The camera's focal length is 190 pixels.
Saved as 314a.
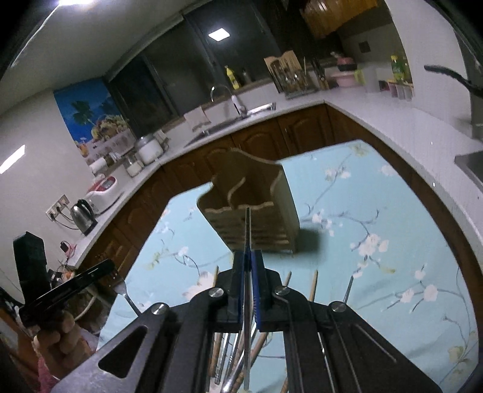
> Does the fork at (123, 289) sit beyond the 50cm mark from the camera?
No.
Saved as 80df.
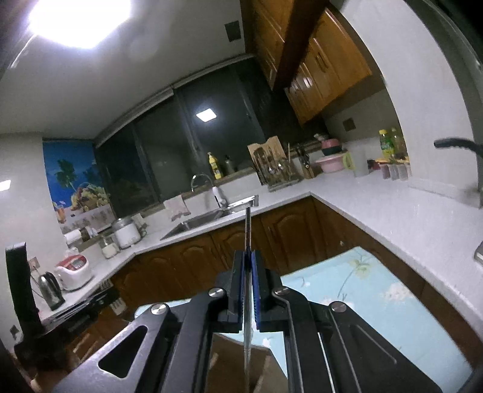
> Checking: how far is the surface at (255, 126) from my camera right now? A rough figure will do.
Approximately 172cm.
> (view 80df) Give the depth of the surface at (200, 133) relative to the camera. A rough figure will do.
180cm or so.
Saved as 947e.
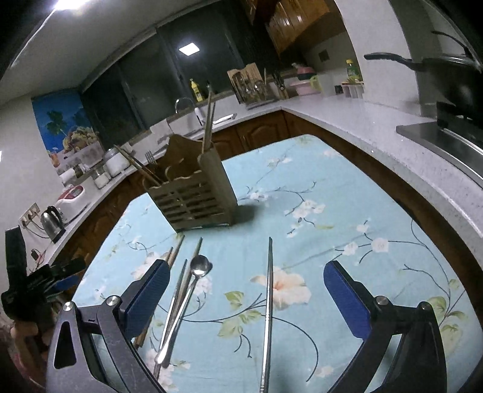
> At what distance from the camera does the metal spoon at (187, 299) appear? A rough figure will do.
Approximately 24cm.
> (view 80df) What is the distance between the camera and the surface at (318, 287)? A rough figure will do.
It's about 40cm away.
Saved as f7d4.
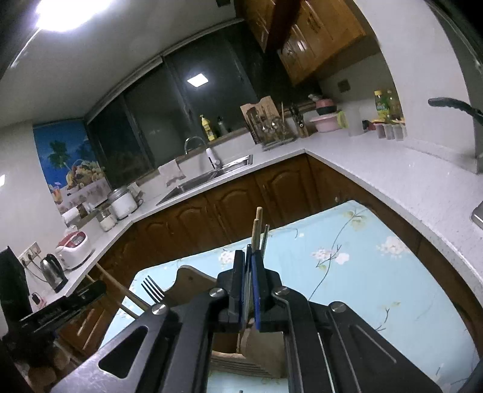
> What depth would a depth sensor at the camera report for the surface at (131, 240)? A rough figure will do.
Estimated at 129cm.
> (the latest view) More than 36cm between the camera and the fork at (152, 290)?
No.
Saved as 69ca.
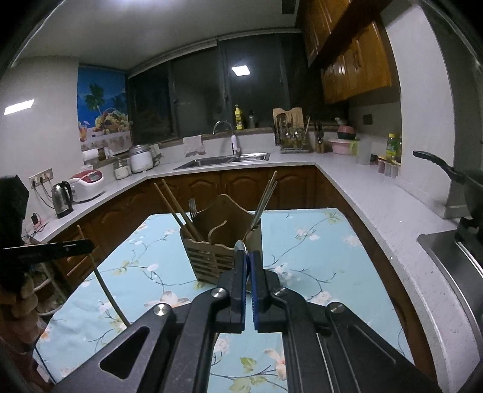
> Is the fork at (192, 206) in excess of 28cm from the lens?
Yes.
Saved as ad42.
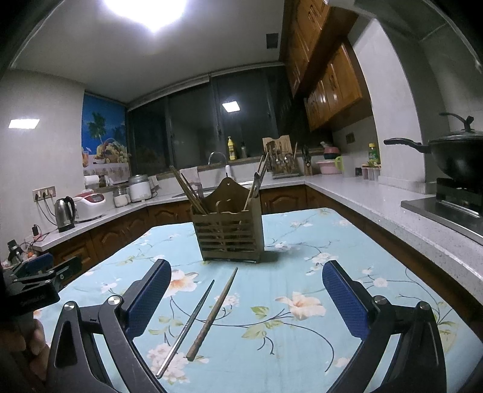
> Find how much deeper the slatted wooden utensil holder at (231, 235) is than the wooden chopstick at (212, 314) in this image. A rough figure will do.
Around 15cm, I think.
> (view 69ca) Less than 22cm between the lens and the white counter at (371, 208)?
No.
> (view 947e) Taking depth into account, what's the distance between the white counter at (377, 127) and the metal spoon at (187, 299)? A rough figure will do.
It's about 55cm.
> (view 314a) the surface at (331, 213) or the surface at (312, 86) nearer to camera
That's the surface at (331, 213).
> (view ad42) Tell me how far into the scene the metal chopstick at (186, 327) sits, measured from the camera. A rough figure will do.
It's 22cm away.
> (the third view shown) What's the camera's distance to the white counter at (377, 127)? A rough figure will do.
Around 35cm.
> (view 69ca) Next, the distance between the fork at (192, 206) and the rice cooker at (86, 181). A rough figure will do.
Somewhere around 119cm.
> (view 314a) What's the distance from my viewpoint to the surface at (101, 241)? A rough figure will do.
Its depth is about 89cm.
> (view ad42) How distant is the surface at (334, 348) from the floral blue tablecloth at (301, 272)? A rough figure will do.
Roughly 18cm in a straight line.
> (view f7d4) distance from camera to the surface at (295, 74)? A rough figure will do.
About 122cm from the camera.
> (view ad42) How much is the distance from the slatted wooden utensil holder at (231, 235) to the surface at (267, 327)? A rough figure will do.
My estimate is 22cm.
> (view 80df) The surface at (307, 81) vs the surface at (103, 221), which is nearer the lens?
That would be the surface at (307, 81).
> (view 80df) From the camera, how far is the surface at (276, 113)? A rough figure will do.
Estimated at 167cm.
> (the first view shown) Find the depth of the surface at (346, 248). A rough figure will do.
Its depth is about 28cm.
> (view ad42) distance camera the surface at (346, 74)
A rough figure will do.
It's about 75cm away.
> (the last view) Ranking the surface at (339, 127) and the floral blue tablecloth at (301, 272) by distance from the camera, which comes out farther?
I think the surface at (339, 127).
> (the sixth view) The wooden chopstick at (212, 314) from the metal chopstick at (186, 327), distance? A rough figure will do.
5cm
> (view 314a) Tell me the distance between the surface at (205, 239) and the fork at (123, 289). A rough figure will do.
Around 27cm, point to point.
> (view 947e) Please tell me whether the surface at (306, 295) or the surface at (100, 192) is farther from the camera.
The surface at (100, 192) sits farther back.
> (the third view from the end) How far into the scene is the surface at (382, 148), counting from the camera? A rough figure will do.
That's 57cm.
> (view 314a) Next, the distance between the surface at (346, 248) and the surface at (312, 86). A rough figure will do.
159cm
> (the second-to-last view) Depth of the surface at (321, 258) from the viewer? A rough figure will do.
I'd say 42cm.
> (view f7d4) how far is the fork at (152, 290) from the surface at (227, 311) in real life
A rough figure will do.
Approximately 20cm.
